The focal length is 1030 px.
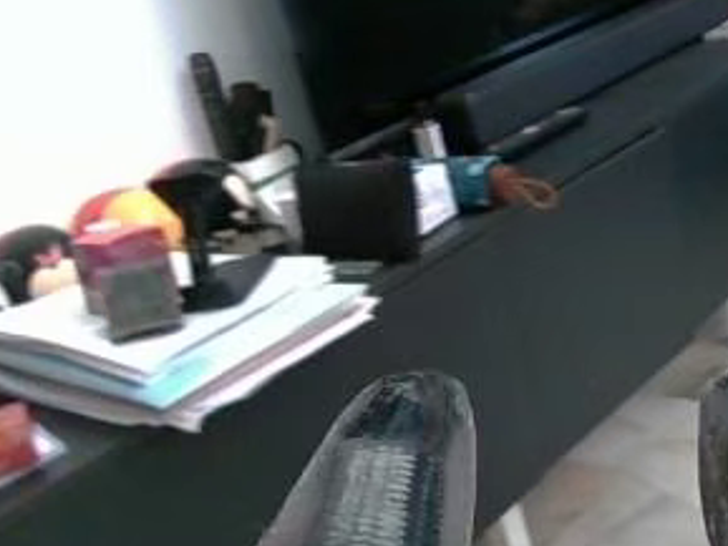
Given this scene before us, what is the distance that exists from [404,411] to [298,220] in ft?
3.382

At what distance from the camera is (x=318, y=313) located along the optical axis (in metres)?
0.890

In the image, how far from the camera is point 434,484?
0.238ft

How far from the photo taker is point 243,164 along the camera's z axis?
50.94 inches

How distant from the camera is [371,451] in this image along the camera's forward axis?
0.244 ft

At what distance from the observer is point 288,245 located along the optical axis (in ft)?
3.755

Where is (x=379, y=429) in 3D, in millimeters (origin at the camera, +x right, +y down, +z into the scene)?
(1, 12, 78)

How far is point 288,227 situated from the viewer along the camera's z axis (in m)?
1.186

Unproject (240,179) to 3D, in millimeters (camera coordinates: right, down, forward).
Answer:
(-140, -107, 1244)

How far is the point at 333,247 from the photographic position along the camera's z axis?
1.073 m

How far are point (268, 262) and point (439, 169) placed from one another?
0.238 metres

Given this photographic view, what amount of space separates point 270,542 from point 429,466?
0.040 feet

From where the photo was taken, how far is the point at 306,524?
6.9cm

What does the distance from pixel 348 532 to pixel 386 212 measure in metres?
0.960

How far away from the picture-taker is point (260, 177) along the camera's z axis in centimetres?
128.5

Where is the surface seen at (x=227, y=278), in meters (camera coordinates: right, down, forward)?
(-0.117, 0.006, 0.937)
